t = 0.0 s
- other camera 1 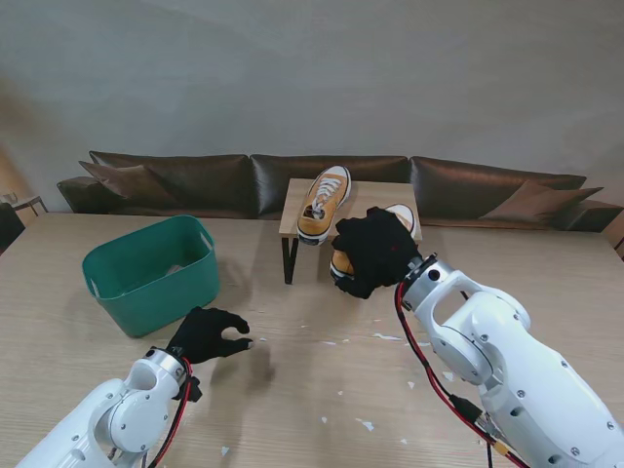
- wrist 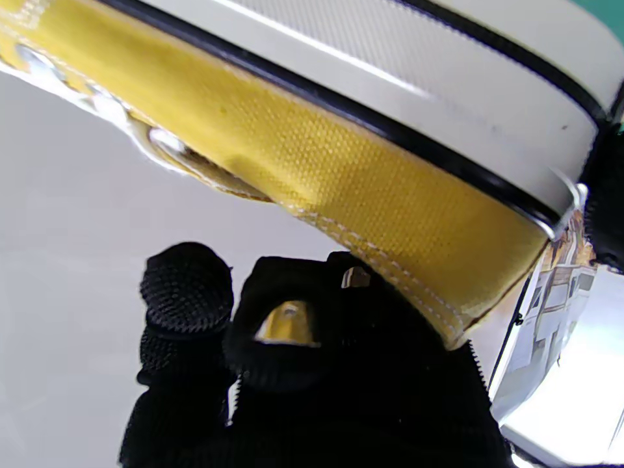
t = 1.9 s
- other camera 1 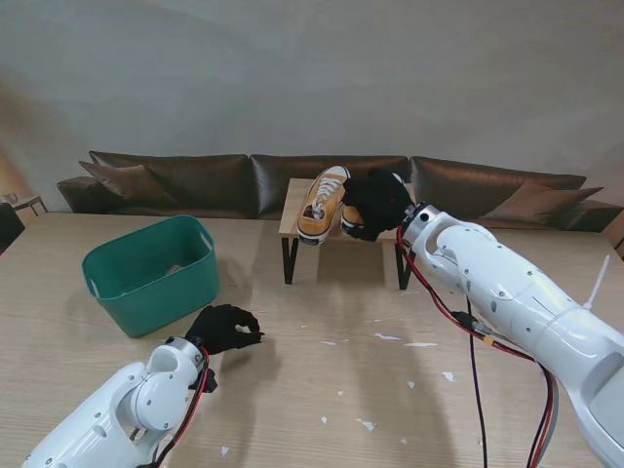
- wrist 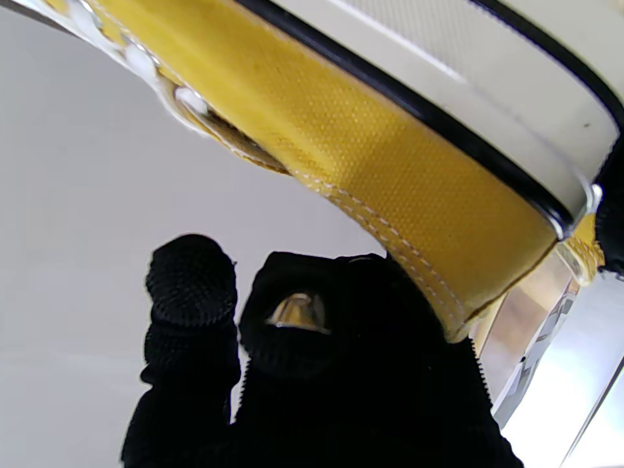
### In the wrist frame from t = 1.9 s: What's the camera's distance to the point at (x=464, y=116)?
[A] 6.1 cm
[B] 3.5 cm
A

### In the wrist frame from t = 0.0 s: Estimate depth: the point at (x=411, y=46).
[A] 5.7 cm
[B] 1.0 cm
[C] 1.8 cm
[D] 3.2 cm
A

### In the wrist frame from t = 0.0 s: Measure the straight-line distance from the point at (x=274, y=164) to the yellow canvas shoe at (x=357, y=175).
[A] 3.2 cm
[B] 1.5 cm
B

